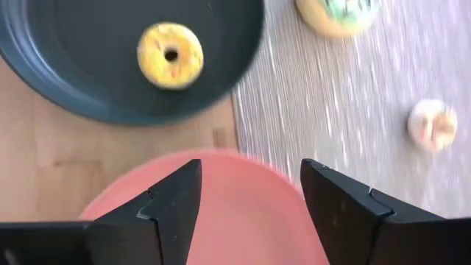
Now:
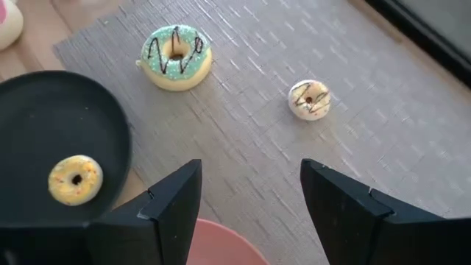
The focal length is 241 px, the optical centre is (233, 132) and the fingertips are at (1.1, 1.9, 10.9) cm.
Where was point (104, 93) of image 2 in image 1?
out of view
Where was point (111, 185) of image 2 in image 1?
[204, 89]
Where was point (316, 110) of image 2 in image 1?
[438, 141]
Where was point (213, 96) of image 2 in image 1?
[343, 58]
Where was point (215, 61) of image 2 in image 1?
[365, 30]
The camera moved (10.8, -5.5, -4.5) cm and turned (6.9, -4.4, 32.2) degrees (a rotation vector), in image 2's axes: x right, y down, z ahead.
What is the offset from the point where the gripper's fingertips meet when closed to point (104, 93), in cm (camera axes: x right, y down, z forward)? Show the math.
Same point in image 1: out of view, so can't triangulate
Depth by eye ≈ 26.5 cm
Right of the camera ≈ -14.4 cm
Down from the camera ≈ -4.3 cm
From the fingertips = (right, down, depth) − fingertips = (-14.4, -4.3, 26.5) − (1.1, 1.9, 10.9) = (-15.5, -6.2, 15.6) cm
Between the fingers? no
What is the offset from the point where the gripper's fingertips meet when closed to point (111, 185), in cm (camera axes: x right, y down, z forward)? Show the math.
Same point in image 1: (204, 89)
Lens distortion: small
Corrected for the turn = (204, 89) rotated by (-6.9, 4.4, -32.2) degrees = (212, 134)
Disparity in x = 212 − 111 = 101 px
Pixels from centre = 212 − 233 = -21 px
Depth = (focal length × move right − pixels from centre × move ahead) ÷ disparity = (241 × 10.8 − (-21) × (-4.5)) ÷ 101 = (2602.8 − 94.5) ÷ 101 = 2508.3 ÷ 101 = 24.8 cm
Right of the camera ≈ -12.6 cm
Down from the camera ≈ 5.6 cm
From the fingertips = (right, down, depth) − fingertips = (-12.6, 5.6, 24.8) − (1.1, 1.9, 10.9) = (-13.7, 3.7, 13.9) cm
Between the fingers? no
